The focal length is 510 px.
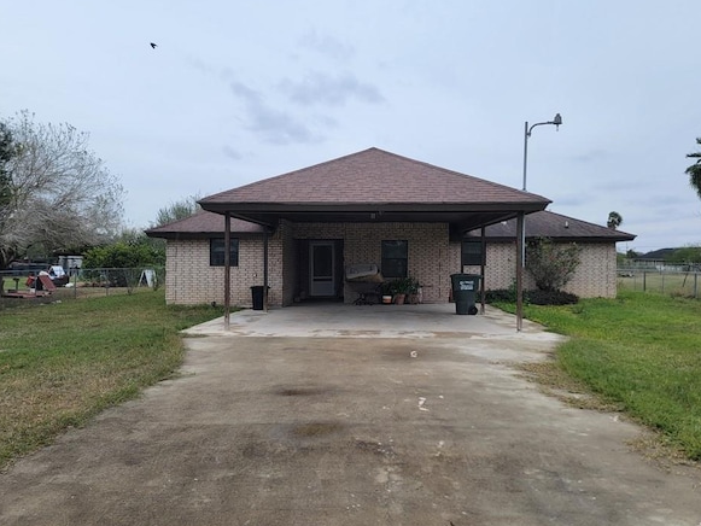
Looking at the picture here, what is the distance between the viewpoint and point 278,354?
8.65 m

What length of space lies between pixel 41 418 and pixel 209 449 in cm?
207

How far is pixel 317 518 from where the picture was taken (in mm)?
3205

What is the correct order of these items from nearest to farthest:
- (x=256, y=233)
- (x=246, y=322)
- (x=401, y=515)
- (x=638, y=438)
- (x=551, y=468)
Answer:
(x=401, y=515)
(x=551, y=468)
(x=638, y=438)
(x=246, y=322)
(x=256, y=233)

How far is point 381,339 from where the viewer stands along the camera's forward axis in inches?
396

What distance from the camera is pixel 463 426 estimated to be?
494 centimetres

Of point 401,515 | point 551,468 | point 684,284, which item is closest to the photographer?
point 401,515

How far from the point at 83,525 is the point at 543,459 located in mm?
3325

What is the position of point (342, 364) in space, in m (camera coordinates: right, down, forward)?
(-0.13, 1.53, 7.72)

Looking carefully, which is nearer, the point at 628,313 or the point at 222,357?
the point at 222,357

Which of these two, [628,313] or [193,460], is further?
[628,313]

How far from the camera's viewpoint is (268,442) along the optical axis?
4.50 m

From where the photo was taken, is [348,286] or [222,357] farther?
[348,286]

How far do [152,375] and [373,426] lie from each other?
11.6 feet

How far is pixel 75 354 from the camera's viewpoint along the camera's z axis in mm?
8505

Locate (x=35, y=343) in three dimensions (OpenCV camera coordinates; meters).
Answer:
(-5.89, 1.50, 9.71)

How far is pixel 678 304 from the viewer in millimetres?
17687

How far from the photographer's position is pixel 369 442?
4.49m

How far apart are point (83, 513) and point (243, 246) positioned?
1420 cm

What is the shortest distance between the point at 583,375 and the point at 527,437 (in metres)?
2.76

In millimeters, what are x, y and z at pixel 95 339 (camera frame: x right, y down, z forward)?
(-4841, 1456, 9852)

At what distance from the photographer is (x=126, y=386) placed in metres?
6.39

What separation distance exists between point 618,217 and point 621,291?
29.2m
